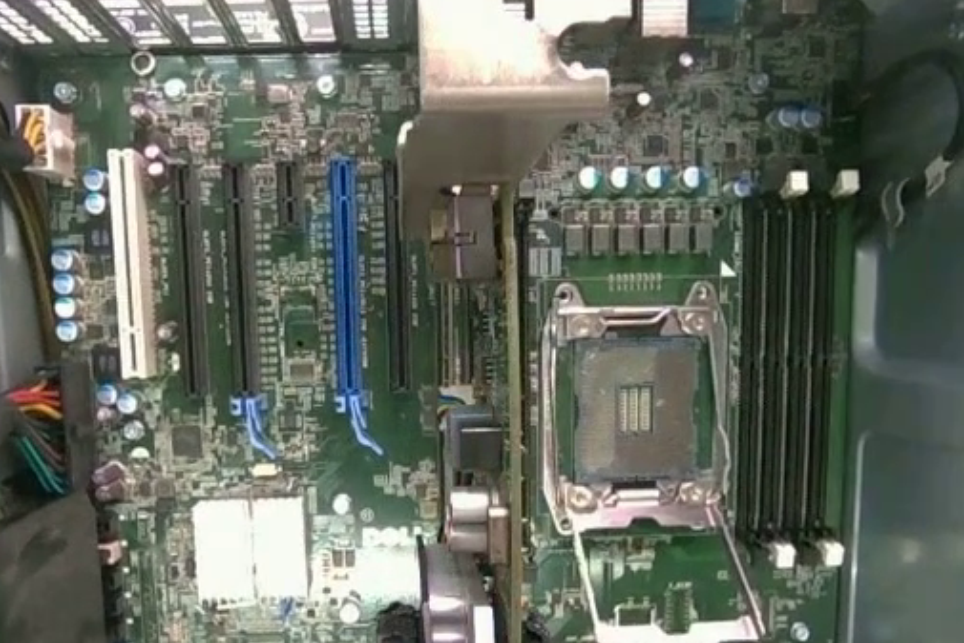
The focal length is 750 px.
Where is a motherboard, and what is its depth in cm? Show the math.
Pixel: (279, 348)
Edge pixels: (96, 377), (845, 344)
Span in the image = sqrt((845 - 96)^2 + (377 - 344)^2) = 750 px
True span ≈ 30.3 cm
Depth = focal length * true span / span in the image = 750 * 30.3 / 750 = 30.3 cm
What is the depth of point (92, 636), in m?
0.28
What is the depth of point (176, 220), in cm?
29.0
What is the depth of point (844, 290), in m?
0.30
